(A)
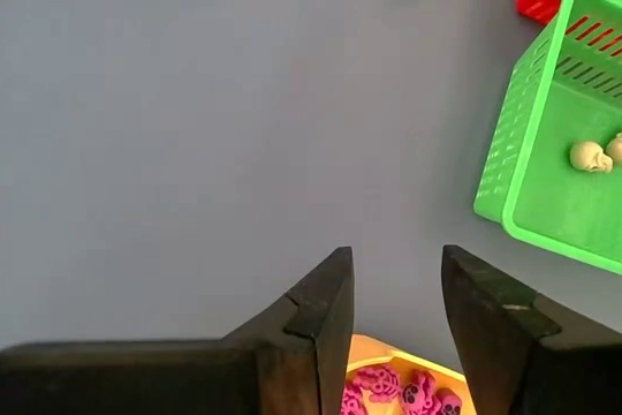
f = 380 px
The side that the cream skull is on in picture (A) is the right.
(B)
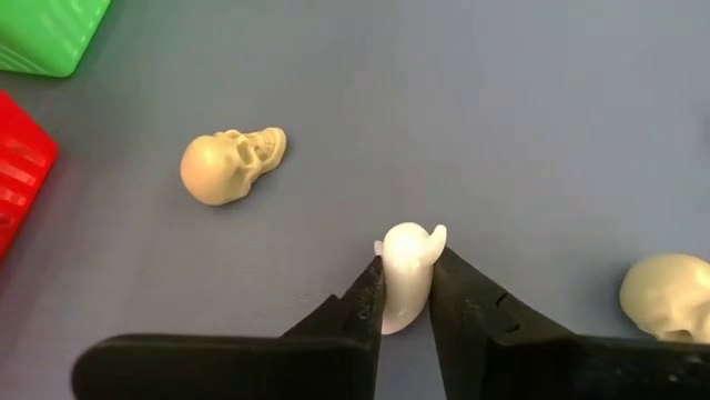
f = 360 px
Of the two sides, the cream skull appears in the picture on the left.
